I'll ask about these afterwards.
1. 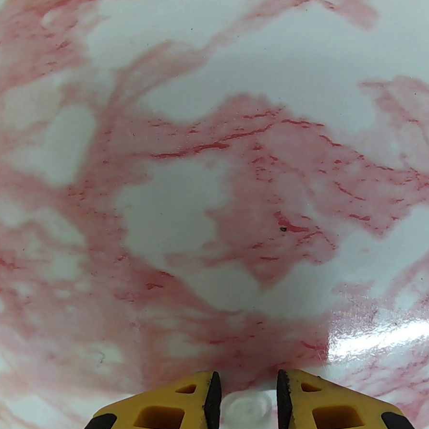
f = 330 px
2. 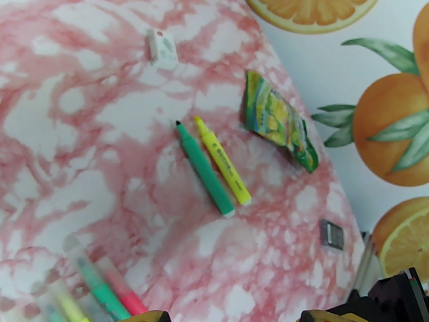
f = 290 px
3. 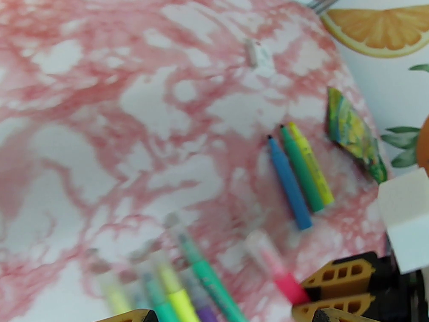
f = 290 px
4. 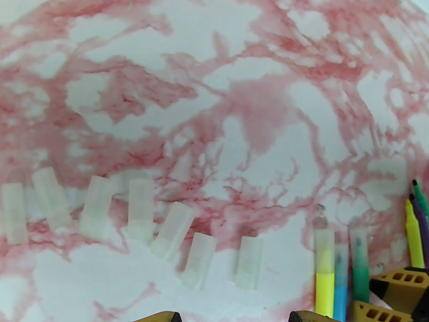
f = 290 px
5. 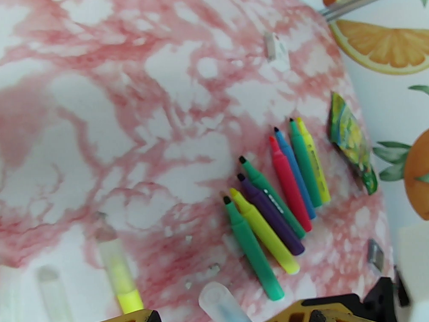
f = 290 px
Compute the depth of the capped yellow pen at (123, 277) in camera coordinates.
168 mm.
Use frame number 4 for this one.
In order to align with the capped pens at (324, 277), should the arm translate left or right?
Right.
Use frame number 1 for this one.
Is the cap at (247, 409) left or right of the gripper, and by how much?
Right by 6 mm.
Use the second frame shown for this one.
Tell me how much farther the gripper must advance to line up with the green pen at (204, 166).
229 mm.
